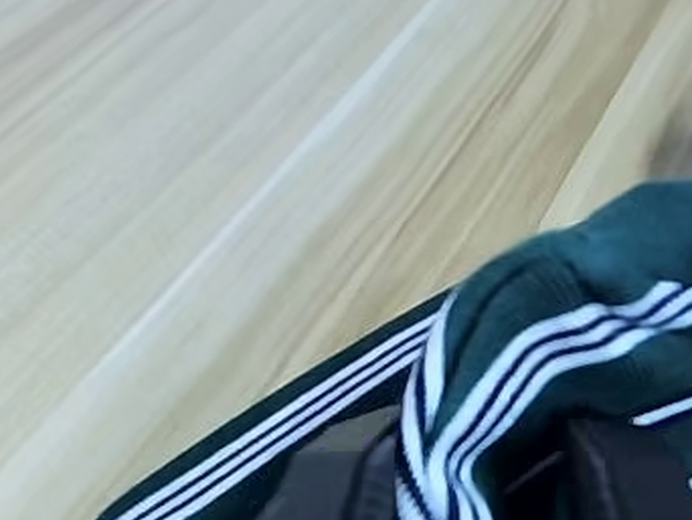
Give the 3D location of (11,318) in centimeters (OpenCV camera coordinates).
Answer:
(-8.5, 1.7, 17.9)

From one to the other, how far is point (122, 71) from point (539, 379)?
0.669ft

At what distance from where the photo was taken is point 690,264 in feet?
0.29

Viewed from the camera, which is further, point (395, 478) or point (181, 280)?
point (181, 280)

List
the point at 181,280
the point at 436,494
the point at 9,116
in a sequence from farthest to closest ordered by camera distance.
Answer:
the point at 9,116
the point at 181,280
the point at 436,494

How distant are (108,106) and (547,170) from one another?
0.475 ft

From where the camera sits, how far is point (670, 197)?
0.09 m

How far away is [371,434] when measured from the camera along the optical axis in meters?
0.08

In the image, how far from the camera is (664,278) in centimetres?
8.8

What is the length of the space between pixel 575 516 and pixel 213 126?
0.18m

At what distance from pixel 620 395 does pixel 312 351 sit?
0.09m

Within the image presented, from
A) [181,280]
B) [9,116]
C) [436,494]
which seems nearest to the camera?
[436,494]

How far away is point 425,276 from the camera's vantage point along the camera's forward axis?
0.563ft

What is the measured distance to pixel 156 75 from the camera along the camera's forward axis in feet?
0.78

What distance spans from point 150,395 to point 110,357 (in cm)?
1.7

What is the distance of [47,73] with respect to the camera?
0.24 m

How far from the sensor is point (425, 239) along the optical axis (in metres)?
0.18

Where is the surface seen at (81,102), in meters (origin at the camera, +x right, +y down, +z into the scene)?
(-0.084, -0.049, 0.234)

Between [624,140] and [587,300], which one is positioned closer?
[587,300]

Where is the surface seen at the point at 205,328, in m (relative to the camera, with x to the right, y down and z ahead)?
(-0.036, 0.019, 0.171)

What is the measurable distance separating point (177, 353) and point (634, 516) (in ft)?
0.43

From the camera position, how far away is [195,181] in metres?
0.20
